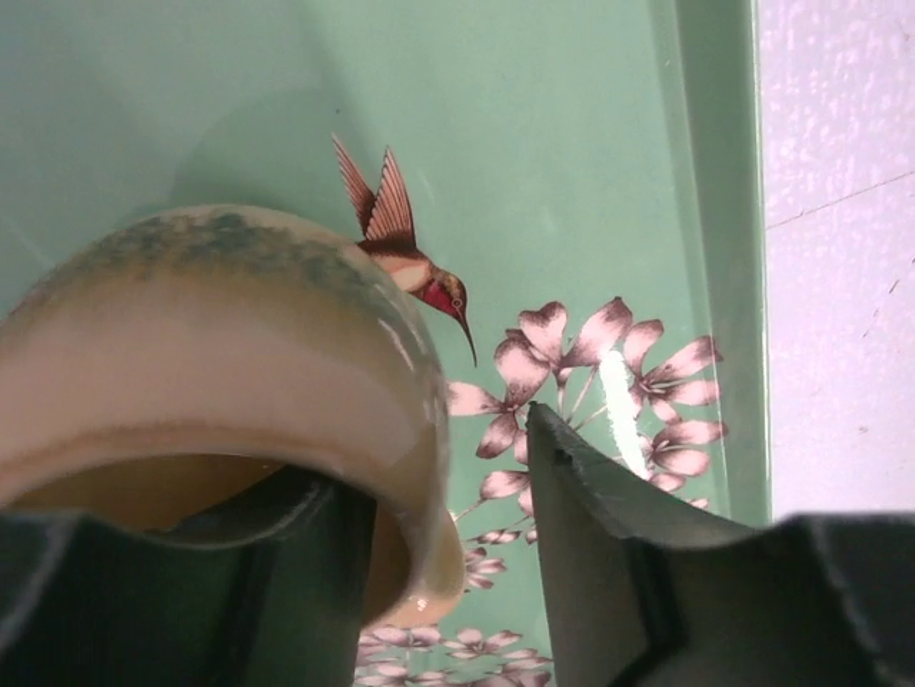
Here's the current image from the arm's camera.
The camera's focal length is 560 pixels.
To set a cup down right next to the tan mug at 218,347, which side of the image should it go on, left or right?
Left
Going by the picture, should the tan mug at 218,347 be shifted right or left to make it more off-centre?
Left
